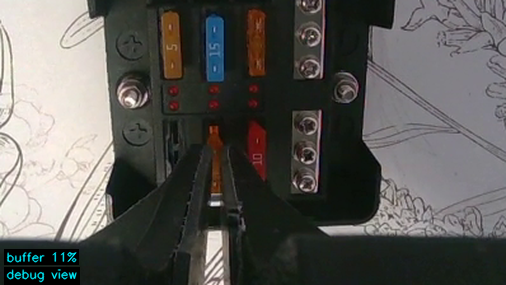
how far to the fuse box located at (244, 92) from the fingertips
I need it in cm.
Roughly 2.4 centimeters.
